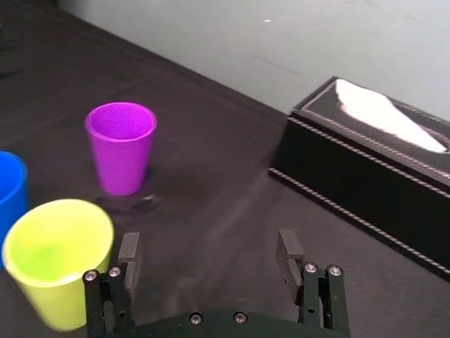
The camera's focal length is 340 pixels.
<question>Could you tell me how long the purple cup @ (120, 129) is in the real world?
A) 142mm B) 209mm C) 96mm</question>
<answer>C)</answer>
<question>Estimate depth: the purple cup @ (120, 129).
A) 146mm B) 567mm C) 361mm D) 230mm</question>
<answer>C)</answer>
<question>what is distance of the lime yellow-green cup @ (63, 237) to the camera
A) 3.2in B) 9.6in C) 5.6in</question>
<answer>B)</answer>
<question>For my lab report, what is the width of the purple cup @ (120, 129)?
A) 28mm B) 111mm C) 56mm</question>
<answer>C)</answer>
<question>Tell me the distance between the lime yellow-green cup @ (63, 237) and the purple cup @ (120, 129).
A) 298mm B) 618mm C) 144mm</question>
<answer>C)</answer>
